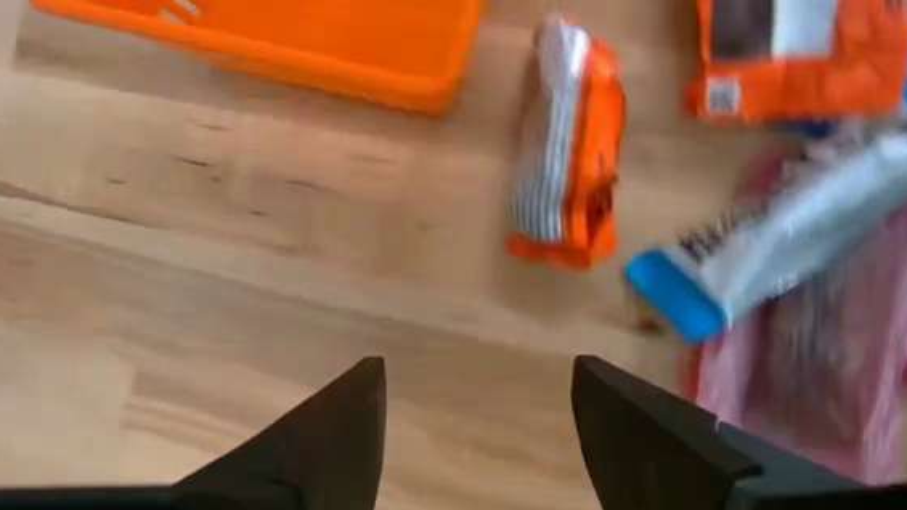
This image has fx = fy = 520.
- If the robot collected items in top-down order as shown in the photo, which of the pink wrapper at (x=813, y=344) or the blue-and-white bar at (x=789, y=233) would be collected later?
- The pink wrapper
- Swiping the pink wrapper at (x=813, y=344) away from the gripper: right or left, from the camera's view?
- Right
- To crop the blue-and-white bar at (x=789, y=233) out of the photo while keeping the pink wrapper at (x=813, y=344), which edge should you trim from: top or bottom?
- Top
